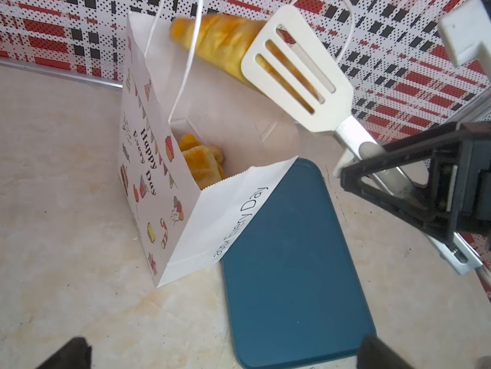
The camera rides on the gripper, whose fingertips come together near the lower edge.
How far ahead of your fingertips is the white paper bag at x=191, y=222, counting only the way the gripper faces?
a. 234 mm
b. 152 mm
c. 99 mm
b
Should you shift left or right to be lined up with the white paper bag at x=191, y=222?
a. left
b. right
a
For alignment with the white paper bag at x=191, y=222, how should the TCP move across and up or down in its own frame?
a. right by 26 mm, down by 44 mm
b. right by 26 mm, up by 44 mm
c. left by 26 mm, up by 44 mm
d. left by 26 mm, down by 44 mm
d
